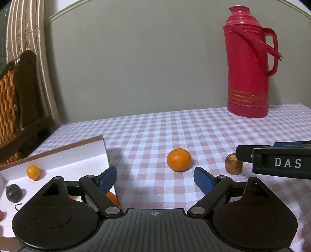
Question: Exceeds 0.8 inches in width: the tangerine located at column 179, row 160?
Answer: yes

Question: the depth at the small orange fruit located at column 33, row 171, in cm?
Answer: That's 21.5 centimeters.

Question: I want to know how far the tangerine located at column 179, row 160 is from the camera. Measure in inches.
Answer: Estimated at 8.5 inches.

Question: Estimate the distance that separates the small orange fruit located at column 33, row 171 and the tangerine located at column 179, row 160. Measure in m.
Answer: That's roughly 0.294 meters.

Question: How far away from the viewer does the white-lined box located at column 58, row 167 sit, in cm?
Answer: 26.4 centimeters or so.

